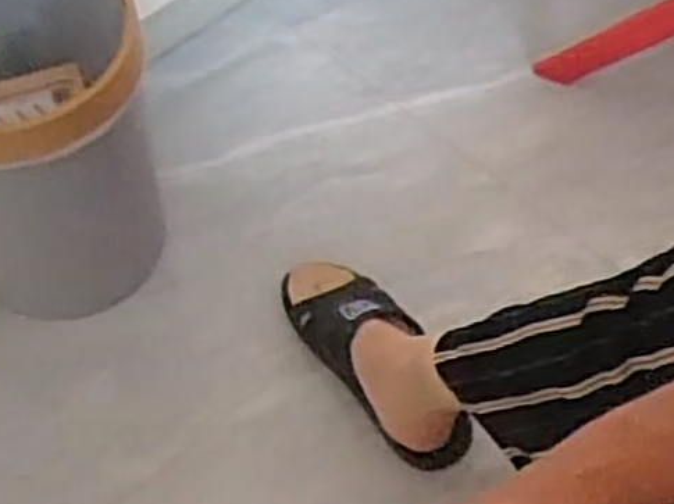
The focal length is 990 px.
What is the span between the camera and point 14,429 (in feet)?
3.069

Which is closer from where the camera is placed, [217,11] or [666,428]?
[666,428]

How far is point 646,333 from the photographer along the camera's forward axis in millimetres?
630

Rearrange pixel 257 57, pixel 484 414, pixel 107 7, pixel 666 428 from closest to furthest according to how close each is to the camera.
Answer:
pixel 666 428 → pixel 484 414 → pixel 107 7 → pixel 257 57

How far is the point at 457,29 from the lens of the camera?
49.92 inches

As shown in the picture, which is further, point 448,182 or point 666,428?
point 448,182

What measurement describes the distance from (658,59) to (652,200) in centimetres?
17.0

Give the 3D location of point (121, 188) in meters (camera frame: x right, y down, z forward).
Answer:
(-0.230, -0.069, 1.050)

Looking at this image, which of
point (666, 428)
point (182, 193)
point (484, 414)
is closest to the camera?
point (666, 428)

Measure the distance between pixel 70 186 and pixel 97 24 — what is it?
6.82 inches

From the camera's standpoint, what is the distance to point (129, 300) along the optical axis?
1.023 metres

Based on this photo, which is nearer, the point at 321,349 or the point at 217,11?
the point at 321,349

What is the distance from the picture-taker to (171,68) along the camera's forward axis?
1.177 metres

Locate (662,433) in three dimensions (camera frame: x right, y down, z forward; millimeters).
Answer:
(129, 73, 406)

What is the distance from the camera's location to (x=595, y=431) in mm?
427

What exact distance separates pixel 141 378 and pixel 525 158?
0.491 metres

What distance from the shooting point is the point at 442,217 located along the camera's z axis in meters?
1.095

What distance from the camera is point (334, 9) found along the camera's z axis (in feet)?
4.185

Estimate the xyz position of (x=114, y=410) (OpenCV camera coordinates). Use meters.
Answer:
(-0.219, 0.156, 0.956)

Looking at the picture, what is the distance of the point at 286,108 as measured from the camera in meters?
1.178

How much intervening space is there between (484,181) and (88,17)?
0.461 metres

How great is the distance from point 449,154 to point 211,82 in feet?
0.955

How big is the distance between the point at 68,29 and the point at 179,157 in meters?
0.209
